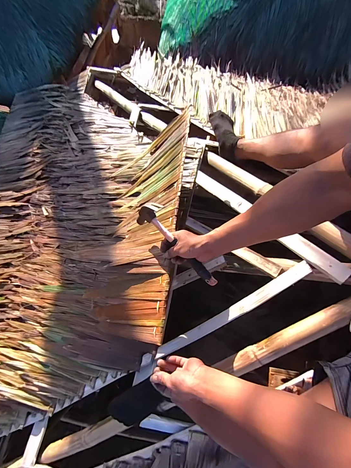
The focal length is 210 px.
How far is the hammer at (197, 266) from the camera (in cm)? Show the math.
Opposite edges: (138, 213), (217, 282)
Actual size across the view ~ 26.2 cm
Size in the image = sqrt((217 - 138)**2 + (282 - 213)**2) = 105 px
Distance = focal length * actual size / size in the image = 210 * 26.2 / 105 = 52.4 cm
